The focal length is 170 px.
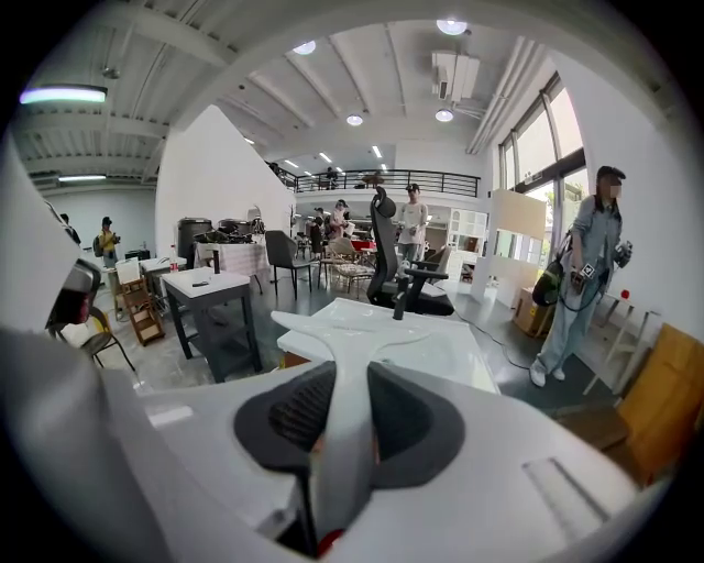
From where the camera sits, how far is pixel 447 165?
433.1 centimetres

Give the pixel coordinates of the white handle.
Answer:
(350, 363)

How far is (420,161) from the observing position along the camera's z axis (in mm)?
4645

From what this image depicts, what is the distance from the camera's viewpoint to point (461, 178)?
13.897 feet

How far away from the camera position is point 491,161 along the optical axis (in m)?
3.482

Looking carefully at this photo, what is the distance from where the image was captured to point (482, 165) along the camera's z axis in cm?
383.4

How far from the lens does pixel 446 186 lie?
451.9cm

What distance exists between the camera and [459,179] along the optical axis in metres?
4.258

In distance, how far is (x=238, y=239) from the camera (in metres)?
1.658
